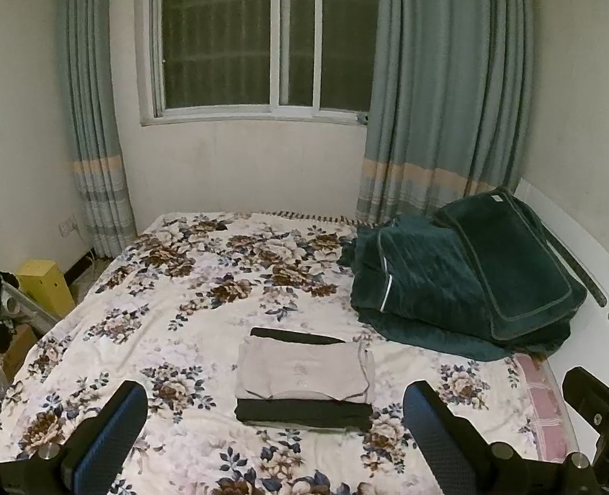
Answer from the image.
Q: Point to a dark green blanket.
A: (469, 281)
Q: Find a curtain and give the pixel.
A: (448, 83)
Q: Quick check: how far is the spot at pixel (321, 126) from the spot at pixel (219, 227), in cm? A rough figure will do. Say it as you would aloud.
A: seventy-seven centimetres
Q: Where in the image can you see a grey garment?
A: (303, 370)
